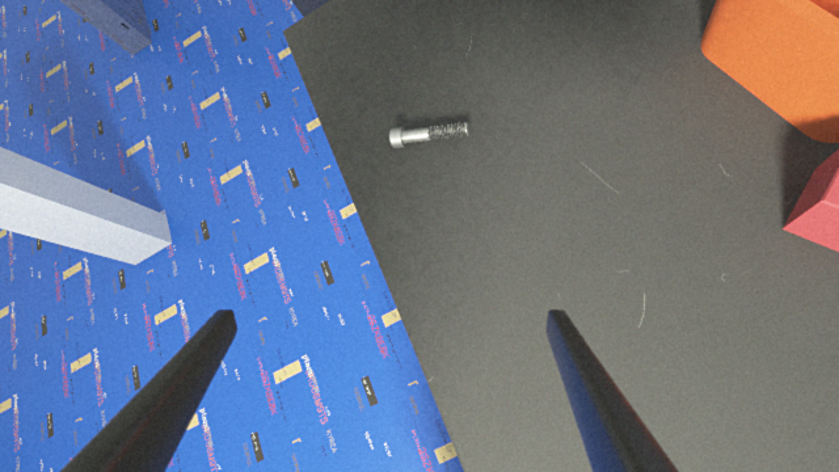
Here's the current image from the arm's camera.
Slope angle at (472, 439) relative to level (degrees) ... 0°
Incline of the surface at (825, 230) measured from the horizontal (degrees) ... 90°
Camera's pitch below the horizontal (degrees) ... 65°
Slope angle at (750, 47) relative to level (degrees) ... 90°
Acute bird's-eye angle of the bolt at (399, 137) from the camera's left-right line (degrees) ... 3°
